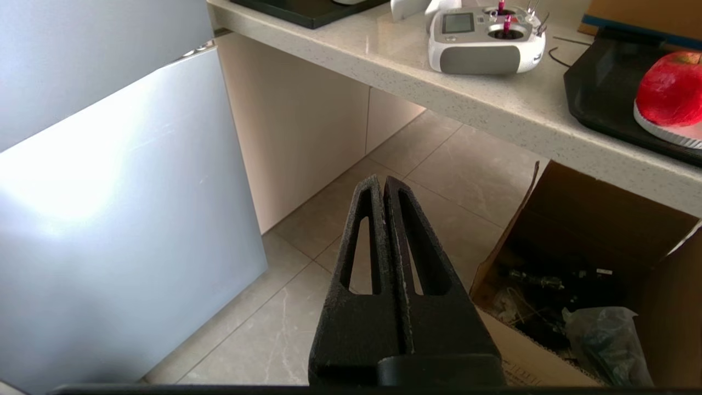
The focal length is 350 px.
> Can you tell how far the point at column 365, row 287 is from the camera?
Close to 119.8 cm.
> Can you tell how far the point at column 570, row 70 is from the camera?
Close to 53.5 cm.
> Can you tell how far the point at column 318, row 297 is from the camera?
Close to 119.9 cm.
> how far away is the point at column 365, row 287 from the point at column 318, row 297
Somewhere around 16.4 cm.
